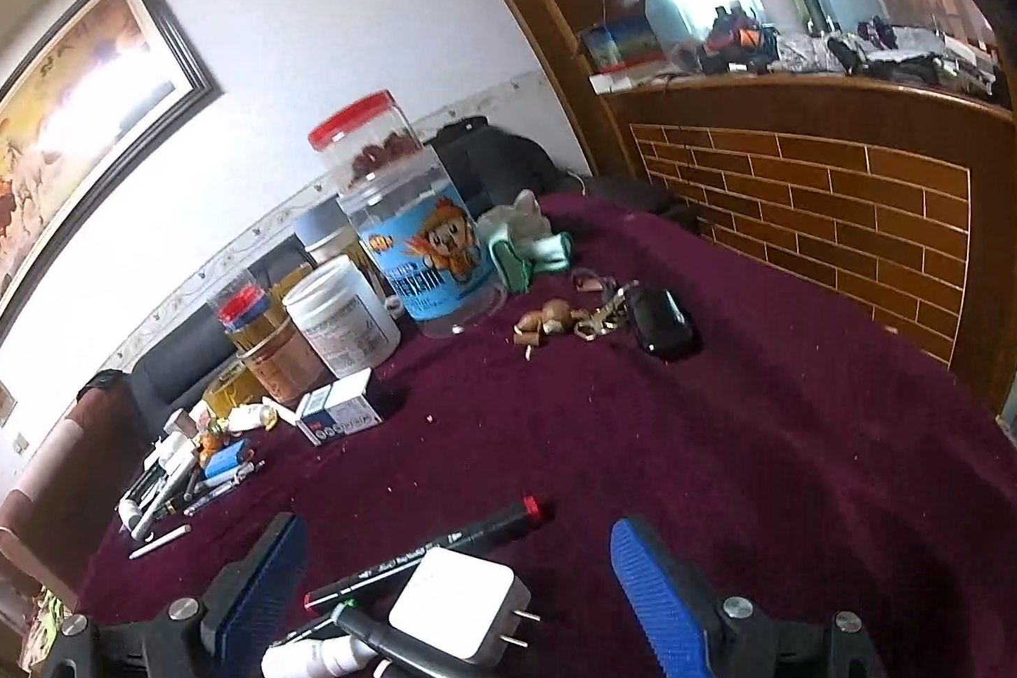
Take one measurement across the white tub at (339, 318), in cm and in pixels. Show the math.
Real size ~ 8.5 cm
Edge pixels: (310, 345), (377, 294)
Apparent size = sqrt((377 - 310)**2 + (345 - 294)**2) = 84 px
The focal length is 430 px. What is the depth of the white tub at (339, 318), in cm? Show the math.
Distance from the camera = focal length * real size / apparent size = 430 * 8.5 / 84 = 43.5 cm
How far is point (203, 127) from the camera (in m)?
1.188
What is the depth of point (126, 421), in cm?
143.3
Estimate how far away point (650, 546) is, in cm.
9.3
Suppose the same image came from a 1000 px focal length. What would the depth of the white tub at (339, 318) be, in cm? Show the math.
Distance from the camera = focal length * real size / apparent size = 1000 * 8.5 / 84 = 101.2 cm
